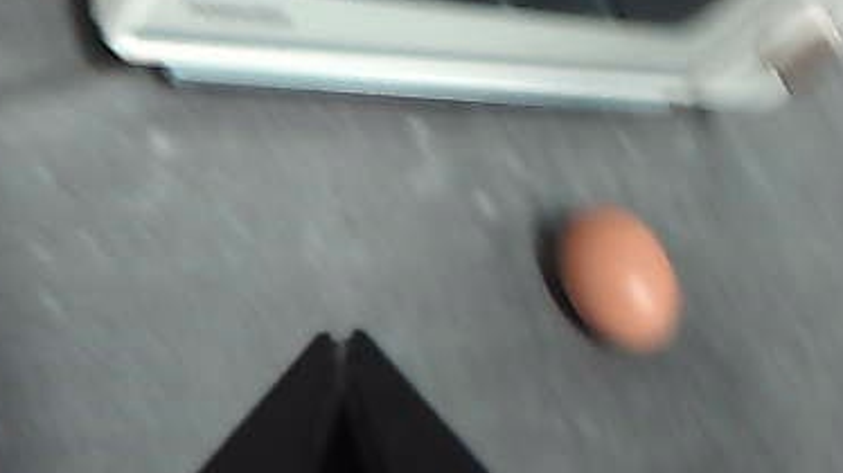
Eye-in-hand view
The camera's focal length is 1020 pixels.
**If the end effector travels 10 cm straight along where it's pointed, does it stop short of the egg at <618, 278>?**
yes

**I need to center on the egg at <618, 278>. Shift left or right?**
right

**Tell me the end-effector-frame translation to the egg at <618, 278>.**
11.0 cm to the right, 13.7 cm down and 26.1 cm forward

